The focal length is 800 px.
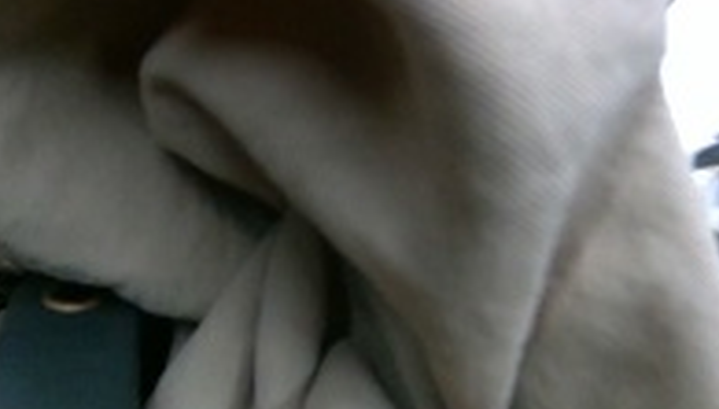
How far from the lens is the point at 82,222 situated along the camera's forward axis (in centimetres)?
8.0

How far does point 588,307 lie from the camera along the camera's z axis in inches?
2.86

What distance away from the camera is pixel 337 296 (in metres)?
0.082

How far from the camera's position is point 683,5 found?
54.6 centimetres

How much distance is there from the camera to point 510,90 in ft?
0.202

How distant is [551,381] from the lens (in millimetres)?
75

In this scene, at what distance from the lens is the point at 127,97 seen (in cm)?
8.1

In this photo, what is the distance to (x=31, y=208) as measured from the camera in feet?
0.257
